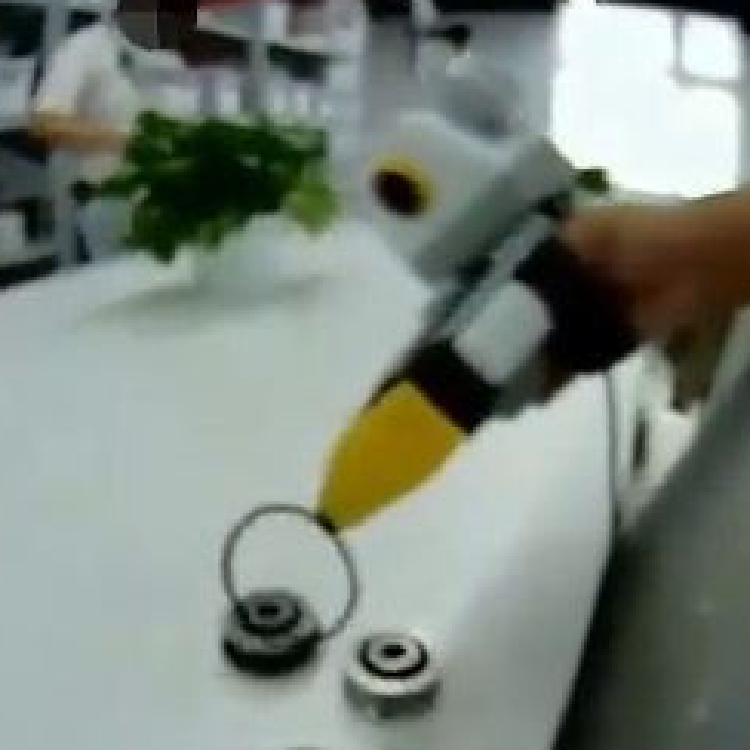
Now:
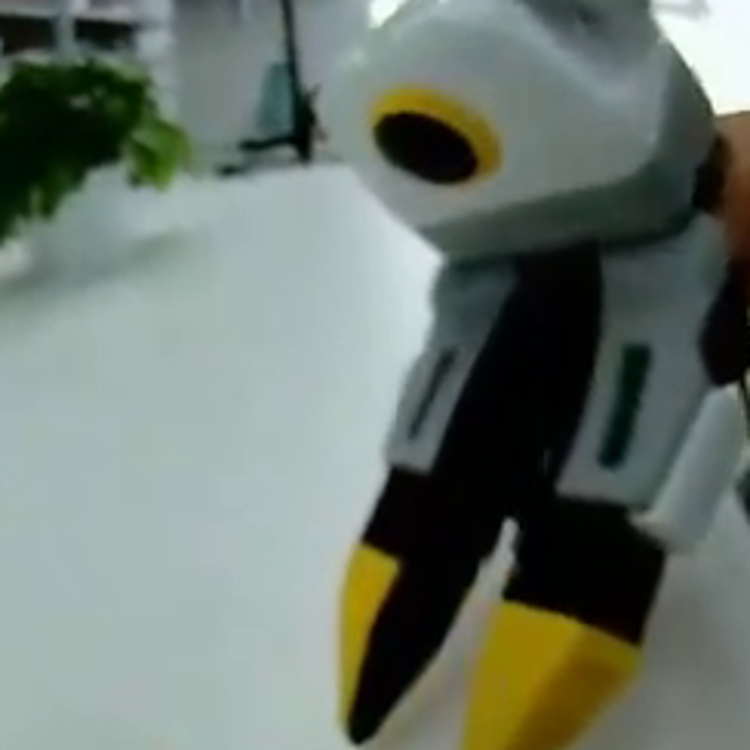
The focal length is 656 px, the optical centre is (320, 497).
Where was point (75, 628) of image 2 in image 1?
[168, 521]
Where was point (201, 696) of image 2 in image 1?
[224, 561]
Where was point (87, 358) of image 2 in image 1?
[220, 369]
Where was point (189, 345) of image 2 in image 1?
[294, 375]
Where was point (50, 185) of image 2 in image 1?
[218, 223]
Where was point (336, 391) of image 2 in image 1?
hidden
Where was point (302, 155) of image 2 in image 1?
hidden
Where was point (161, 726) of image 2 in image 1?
[198, 570]
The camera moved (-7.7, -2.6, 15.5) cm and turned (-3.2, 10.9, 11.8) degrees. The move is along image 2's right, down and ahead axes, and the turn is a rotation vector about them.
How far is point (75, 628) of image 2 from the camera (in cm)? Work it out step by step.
Match in image 1: (168, 521)
Lens distortion: too large to triangulate
Depth: about 21.3 cm
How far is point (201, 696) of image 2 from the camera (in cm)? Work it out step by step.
Match in image 1: (224, 561)
Lens distortion: too large to triangulate
Depth: about 18.5 cm
